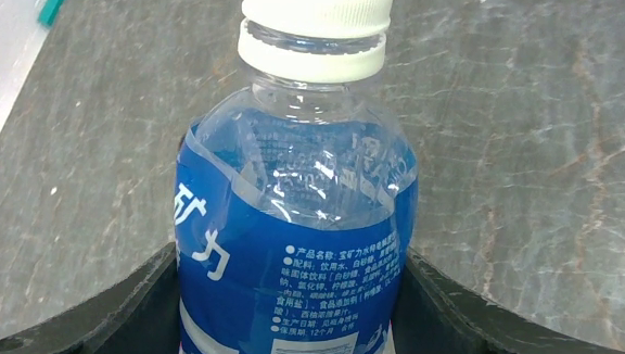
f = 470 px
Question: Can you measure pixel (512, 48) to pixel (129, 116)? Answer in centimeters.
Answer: Estimated: 34.2 centimeters.

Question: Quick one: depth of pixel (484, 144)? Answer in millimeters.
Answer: Approximately 298 millimeters.

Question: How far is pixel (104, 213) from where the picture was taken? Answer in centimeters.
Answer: It's roughly 42.7 centimeters from the lens.

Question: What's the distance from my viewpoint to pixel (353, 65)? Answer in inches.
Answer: 3.6 inches.

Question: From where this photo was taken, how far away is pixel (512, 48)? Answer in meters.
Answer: Roughly 0.311 meters from the viewpoint.

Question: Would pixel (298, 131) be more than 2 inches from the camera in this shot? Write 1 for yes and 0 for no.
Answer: 1

